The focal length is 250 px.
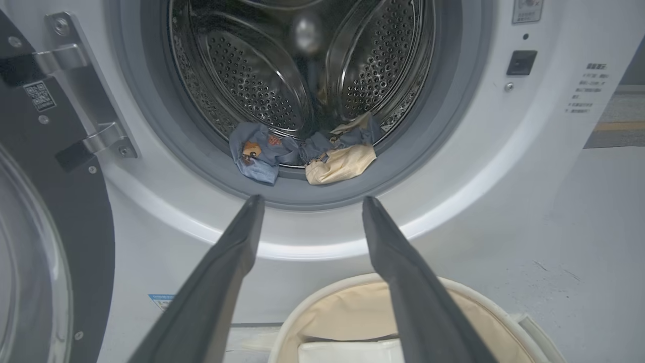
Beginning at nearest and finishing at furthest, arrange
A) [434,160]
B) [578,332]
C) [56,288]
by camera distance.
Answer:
1. [56,288]
2. [434,160]
3. [578,332]

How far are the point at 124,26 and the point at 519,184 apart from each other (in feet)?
1.452

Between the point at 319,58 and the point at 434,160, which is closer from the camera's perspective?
the point at 434,160

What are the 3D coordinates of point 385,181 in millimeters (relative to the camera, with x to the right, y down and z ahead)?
(80, -14, 308)

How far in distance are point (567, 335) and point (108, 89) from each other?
0.866 m

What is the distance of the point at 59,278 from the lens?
0.660ft

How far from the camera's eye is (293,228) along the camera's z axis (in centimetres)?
36.1

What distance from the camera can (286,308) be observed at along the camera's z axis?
465mm

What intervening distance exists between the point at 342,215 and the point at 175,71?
283 mm

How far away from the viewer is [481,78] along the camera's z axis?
0.240 m

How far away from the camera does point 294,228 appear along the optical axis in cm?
36.1

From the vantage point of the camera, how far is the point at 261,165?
1.131 feet

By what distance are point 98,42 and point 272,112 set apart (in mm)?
462

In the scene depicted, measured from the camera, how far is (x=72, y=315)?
8.37 inches

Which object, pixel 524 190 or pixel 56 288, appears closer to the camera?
pixel 56 288

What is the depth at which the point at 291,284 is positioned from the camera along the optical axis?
0.413 meters

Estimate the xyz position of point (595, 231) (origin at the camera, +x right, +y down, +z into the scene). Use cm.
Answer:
(81.8, 11.4, 69.3)

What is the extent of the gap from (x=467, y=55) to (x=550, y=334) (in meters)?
0.603

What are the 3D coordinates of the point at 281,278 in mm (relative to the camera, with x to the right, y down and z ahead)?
(-65, 139, 402)

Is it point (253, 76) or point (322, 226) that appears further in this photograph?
point (253, 76)

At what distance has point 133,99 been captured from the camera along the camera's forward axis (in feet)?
0.816

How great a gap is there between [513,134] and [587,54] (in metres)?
0.091

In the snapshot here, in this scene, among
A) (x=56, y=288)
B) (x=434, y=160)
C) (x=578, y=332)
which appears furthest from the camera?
(x=578, y=332)
